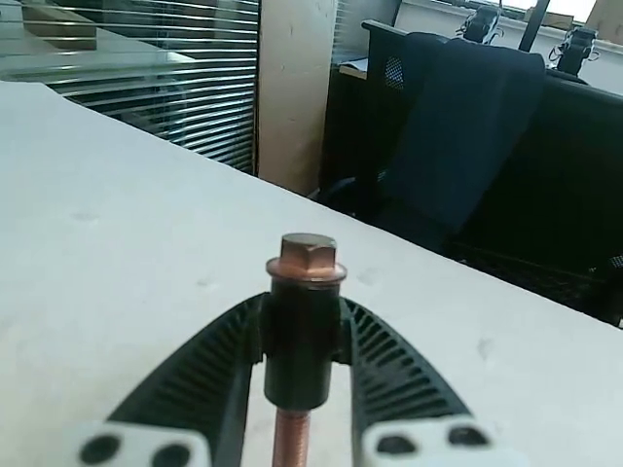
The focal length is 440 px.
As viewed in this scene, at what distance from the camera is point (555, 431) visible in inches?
11.43

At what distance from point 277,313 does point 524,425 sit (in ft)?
0.80

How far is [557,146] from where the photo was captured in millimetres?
598

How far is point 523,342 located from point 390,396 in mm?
321

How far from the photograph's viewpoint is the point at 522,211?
67.9cm

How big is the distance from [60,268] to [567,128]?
0.59 m

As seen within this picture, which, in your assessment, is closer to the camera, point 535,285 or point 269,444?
point 269,444

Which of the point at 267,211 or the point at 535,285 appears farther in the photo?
the point at 535,285

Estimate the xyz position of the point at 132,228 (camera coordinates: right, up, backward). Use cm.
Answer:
(-16.6, 0.5, -39.1)

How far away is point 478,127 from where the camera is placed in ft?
1.91

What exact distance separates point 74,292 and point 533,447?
320 millimetres

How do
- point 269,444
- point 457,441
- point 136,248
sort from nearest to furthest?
point 457,441 → point 269,444 → point 136,248

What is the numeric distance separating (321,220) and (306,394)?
0.36 m

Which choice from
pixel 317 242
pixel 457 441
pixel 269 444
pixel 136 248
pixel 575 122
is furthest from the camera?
pixel 575 122

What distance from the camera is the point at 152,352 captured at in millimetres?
276

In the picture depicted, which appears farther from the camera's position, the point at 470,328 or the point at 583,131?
the point at 583,131

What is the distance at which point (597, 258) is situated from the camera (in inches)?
27.92

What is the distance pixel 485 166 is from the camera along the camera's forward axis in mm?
612

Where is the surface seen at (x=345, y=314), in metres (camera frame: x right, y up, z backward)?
(0.007, -0.023, -0.126)

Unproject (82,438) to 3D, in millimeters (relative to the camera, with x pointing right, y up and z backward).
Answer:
(-41, -35, -75)

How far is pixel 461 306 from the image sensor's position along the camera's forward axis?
15.48 inches

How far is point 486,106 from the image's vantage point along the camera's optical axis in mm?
568
